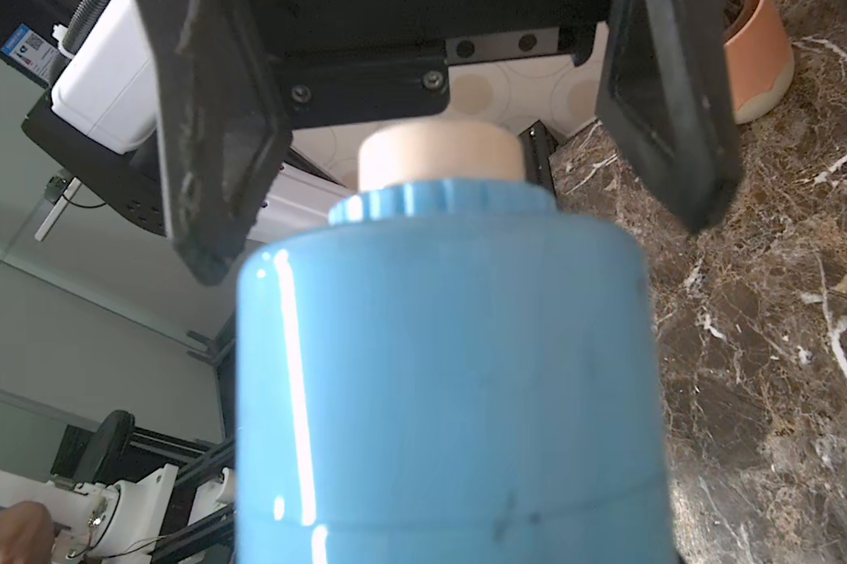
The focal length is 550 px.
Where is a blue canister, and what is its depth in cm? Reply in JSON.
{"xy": [458, 561], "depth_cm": 5.7}
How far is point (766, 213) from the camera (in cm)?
45.1
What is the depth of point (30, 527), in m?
0.796
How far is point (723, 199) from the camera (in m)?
0.102
